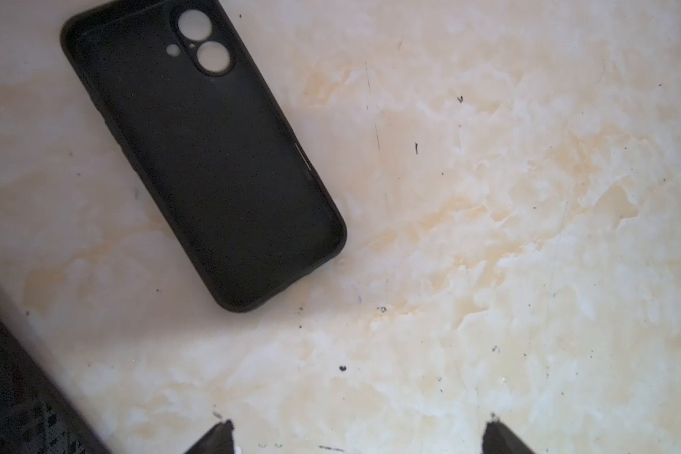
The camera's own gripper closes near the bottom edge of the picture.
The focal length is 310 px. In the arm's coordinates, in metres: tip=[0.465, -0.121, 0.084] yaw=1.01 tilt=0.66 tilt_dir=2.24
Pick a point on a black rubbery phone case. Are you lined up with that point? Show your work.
Black rubbery phone case: at (202, 131)
Going straight down, the gripper lands at: (320, 390)
Offset right in the image ≈ -0.064 m
Offset up in the image ≈ 0.124 m
Image right, in the arm's axes = (cos(yaw), sin(yaw)) = (cos(1.01), sin(1.01)) = (0.532, 0.847)
Image up, in the arm's axes = (-sin(yaw), cos(yaw)) = (-0.847, 0.532)
Move = offset right × image right + offset up × image up = -0.064 × (0.532, 0.847) + 0.124 × (-0.847, 0.532) = (-0.139, 0.012) m
Target = tip + move = (0.465, -0.121) + (-0.139, 0.012) = (0.326, -0.109) m
Distance to move = √((-0.139)² + 0.012²) = 0.140 m
Lined up (within 0.02 m)? 0.140 ≥ 0.02, so no
